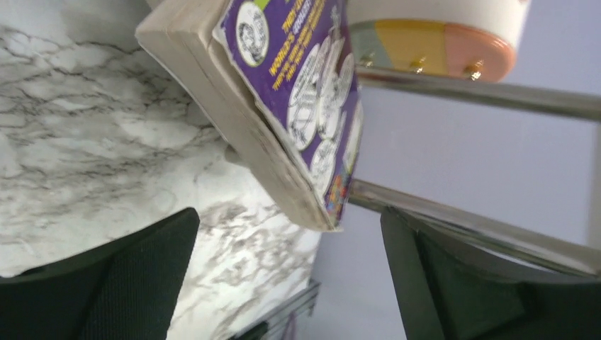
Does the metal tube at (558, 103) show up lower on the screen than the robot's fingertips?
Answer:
No.
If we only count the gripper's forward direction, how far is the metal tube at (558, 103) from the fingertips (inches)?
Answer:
5.9 in or so.
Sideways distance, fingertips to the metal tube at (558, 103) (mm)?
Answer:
248 mm to the right to line up with the metal tube at (558, 103).
